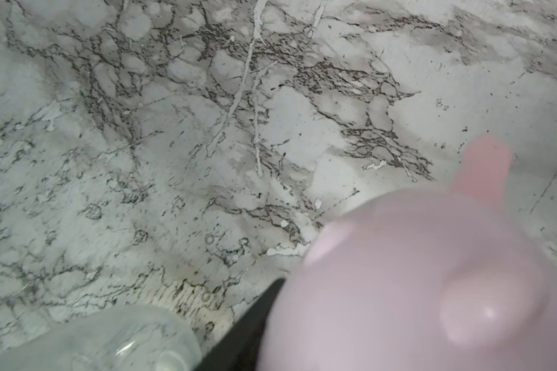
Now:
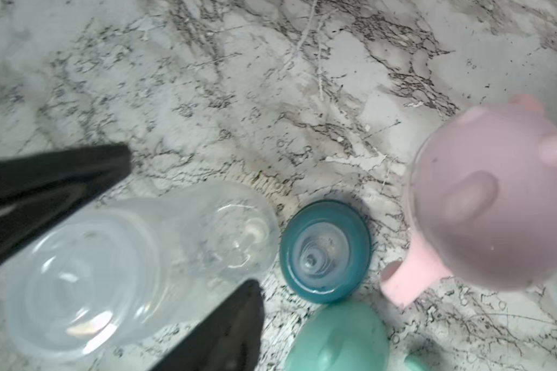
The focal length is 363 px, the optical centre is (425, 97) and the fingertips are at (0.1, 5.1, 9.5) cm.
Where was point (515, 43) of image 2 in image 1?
[493, 71]
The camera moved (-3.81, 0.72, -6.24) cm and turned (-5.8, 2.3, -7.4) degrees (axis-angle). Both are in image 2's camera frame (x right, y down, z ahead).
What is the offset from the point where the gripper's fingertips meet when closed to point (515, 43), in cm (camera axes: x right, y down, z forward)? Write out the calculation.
Same point in image 1: (493, 71)
Lens distortion: small
With the camera's turn undone = (493, 71) rotated by (5.8, -2.3, 7.4) degrees = (484, 42)
Shift in x = 484 - 515 = -31 px
Pixels from centre = 484 - 425 = 59 px
Depth = (focal length * move right - pixels from centre * move ahead) / shift = (363 * (-3.81) - 59 * (-6.24)) / (-31) = (-1383.03 - (-368.16)) / (-31) = -1014.87 / (-31) = 32.7 cm
Right of the camera ~ 8.1 cm
Down from the camera ~ -4.5 cm
Offset = (right, down, depth) - fingertips = (8.1, -4.5, 32.7) - (0.1, 5.1, 9.5) = (8.0, -9.6, 23.2) cm
Between the fingers? no
